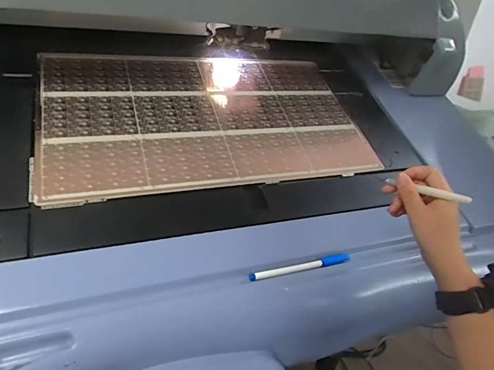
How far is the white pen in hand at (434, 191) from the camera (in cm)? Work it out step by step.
Opposite edges: (385, 180), (471, 202)
Physical size across the view ≈ 11.0 cm
Size in the image = √((471 - 385)² + (202 - 180)²) = 89 px
Focal length ≈ 370 px
Depth = focal length · physical size / size in the image = 370 · 11.0 / 89 = 45.7 cm
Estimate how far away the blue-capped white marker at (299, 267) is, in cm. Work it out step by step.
Opposite edges: (249, 278), (349, 256)
Physical size across the view ≈ 14.7 cm
Size in the image = √((349 - 249)² + (278 - 256)²) = 102 px
Depth = focal length · physical size / size in the image = 370 · 14.7 / 102 = 53.3 cm
